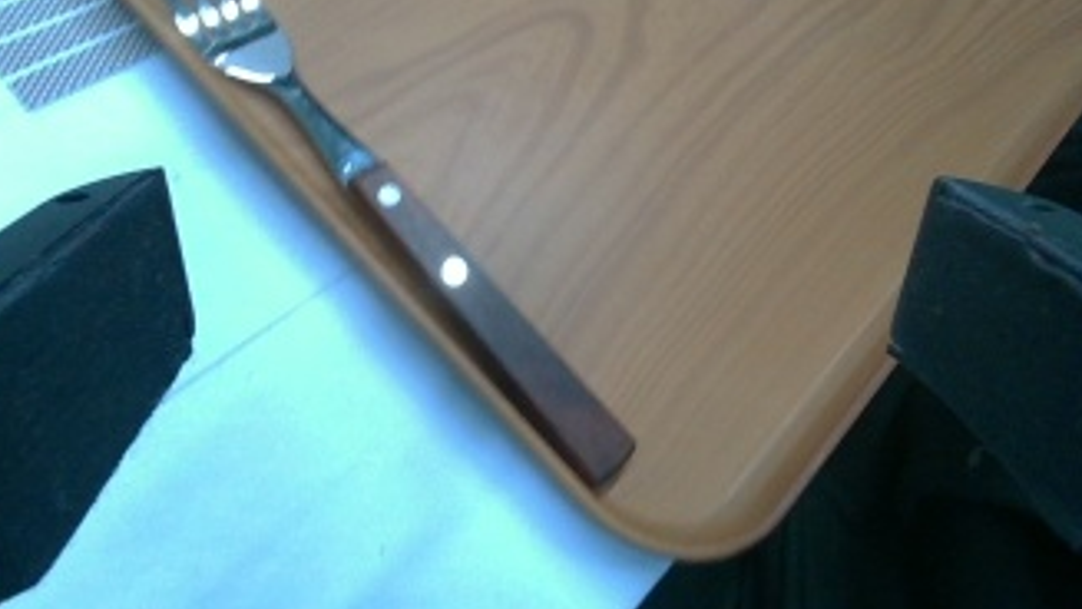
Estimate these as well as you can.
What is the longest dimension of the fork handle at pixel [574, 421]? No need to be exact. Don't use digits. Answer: Ten centimetres.
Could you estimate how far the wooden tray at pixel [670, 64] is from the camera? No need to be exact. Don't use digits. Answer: Twenty-four centimetres.
